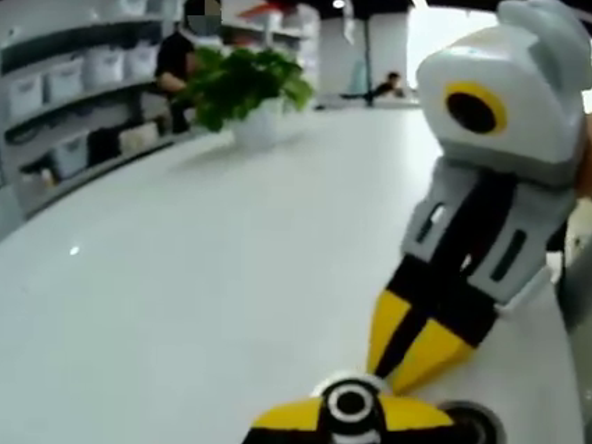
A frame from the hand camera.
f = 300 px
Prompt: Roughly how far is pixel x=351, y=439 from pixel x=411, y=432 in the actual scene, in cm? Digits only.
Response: 4.1

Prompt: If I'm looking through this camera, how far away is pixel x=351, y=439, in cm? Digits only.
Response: 9.5

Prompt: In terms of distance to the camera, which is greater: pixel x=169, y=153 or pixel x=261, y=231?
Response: pixel x=169, y=153

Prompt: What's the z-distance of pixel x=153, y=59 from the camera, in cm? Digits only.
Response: 189.2

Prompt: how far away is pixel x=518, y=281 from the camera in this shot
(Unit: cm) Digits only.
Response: 9.2

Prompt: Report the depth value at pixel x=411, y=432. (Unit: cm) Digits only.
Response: 6.5

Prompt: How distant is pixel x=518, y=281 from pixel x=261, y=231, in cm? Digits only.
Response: 26.0

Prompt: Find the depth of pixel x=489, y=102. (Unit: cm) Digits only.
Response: 8.8

